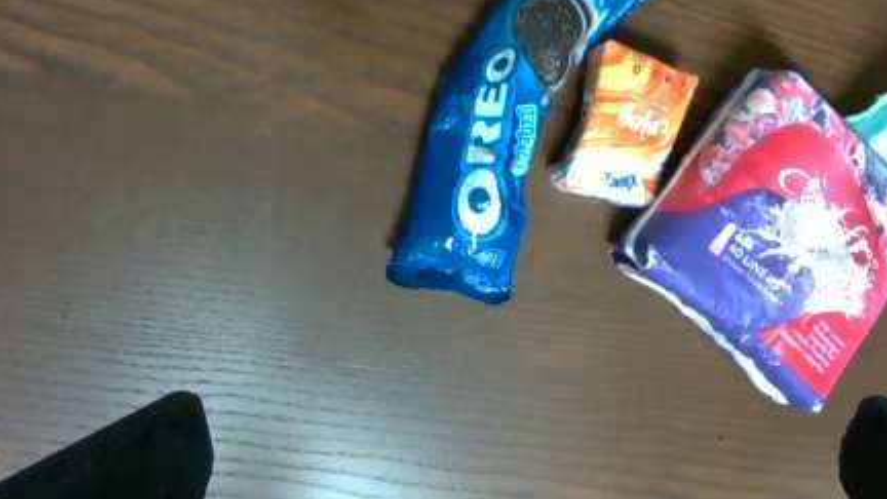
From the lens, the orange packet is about 31.6 cm away.
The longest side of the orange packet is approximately 7.1 cm.
